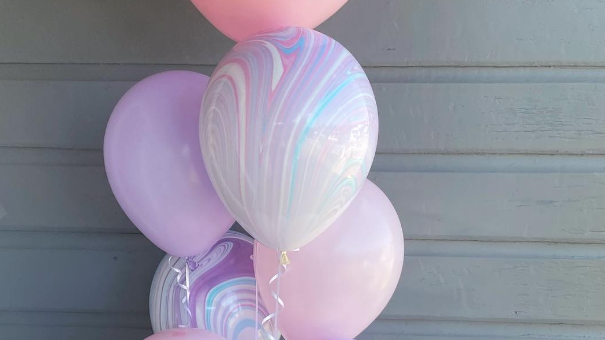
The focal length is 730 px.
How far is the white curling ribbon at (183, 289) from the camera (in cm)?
135.0
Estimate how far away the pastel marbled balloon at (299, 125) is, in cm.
106.4
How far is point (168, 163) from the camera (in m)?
1.234
